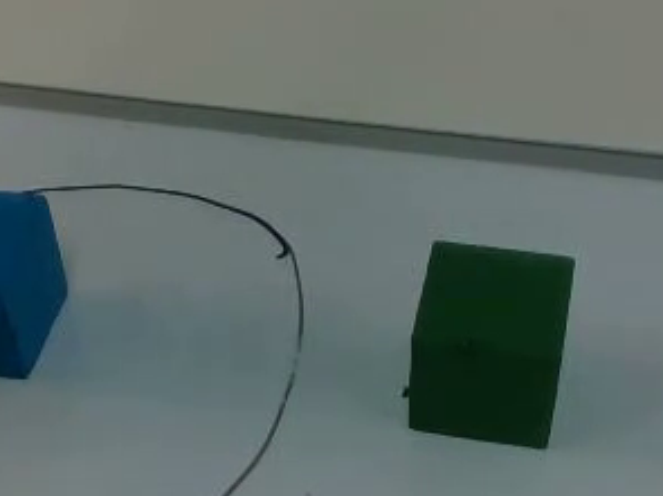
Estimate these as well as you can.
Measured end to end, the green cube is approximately 2.6 in.
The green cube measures 1.9 in across.
